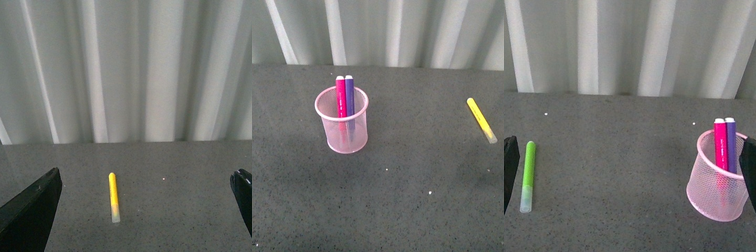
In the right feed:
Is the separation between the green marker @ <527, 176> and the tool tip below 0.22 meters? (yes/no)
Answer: no
